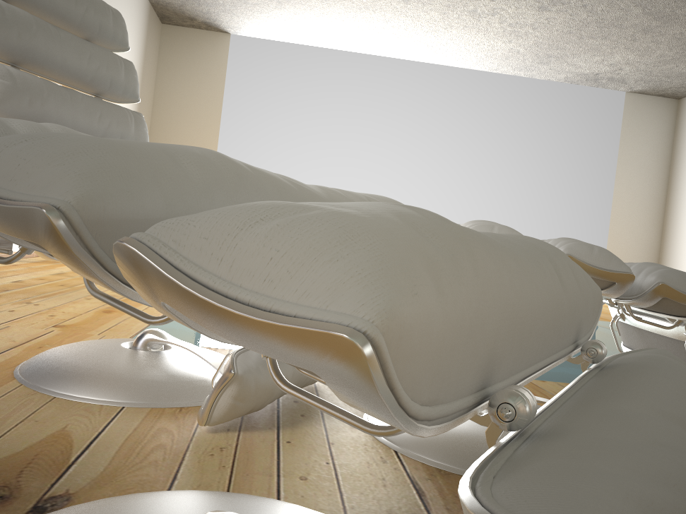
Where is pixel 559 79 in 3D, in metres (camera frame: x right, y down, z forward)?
(2.44, -2.01, 7.06)

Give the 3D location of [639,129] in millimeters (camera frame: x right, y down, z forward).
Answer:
(3443, -1484, 7279)

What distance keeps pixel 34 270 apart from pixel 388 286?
145 inches

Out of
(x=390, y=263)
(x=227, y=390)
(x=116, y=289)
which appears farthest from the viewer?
(x=227, y=390)

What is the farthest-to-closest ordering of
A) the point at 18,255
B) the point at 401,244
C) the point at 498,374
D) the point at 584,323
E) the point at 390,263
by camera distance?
the point at 584,323
the point at 18,255
the point at 498,374
the point at 401,244
the point at 390,263

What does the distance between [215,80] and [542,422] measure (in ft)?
22.6

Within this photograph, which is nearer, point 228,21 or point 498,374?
point 498,374

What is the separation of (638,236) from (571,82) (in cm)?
195

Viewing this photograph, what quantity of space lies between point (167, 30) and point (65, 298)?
4968 mm

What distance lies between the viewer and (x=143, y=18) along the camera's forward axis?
5.88 meters

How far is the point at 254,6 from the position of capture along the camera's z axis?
585 cm

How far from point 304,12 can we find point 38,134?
596 centimetres

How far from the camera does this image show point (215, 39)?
22.2 ft

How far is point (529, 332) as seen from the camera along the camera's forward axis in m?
0.39

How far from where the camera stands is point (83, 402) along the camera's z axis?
1.22m

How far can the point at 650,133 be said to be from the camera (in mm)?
7291

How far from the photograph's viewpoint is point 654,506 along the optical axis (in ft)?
0.70

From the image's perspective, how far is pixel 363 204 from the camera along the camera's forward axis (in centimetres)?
31

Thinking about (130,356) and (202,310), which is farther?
(130,356)

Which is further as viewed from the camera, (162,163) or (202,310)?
(162,163)

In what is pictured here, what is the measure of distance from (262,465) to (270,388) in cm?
21

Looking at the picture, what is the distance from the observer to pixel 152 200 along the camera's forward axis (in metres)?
0.32

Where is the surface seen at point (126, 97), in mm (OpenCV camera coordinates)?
(-620, -459, 1782)
